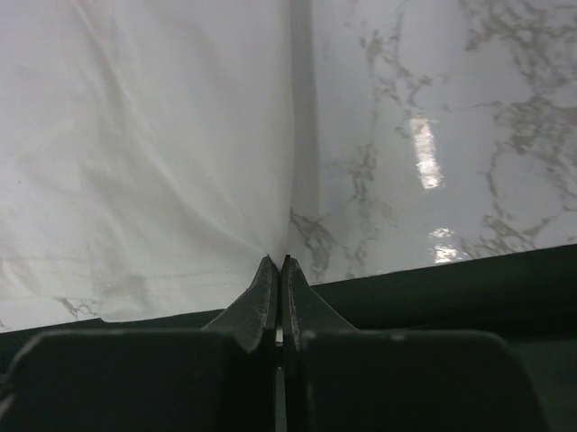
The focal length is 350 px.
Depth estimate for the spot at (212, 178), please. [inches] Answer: 6.1 inches
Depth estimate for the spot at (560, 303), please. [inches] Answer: 5.6 inches
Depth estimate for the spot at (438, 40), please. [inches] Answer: 5.1 inches
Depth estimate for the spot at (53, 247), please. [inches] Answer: 7.3 inches
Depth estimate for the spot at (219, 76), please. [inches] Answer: 5.6 inches
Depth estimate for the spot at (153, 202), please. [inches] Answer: 6.3 inches
